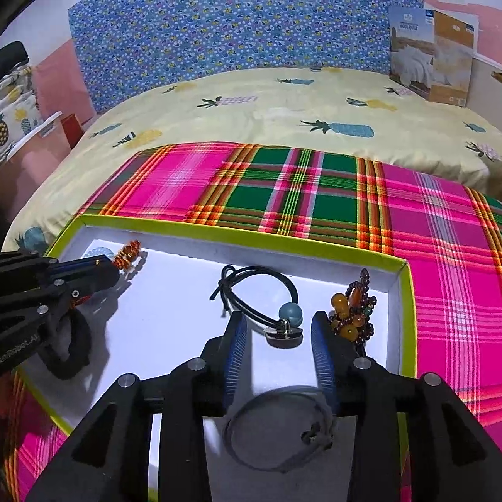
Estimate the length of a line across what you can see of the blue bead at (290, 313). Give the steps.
Actual span ≈ 1.5 cm
Edge pixels: (282, 305), (301, 324)
Span in the image = sqrt((301 - 282)^2 + (324 - 305)^2) = 27 px
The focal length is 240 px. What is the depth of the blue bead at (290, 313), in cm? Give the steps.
Distance from the camera = focal length * actual span / span in the image = 240 * 1.5 / 27 = 13.3 cm
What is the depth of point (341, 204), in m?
0.196
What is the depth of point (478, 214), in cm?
18.4
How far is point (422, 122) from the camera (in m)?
0.537
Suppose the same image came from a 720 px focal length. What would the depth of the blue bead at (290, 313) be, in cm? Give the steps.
Distance from the camera = focal length * actual span / span in the image = 720 * 1.5 / 27 = 40.0 cm
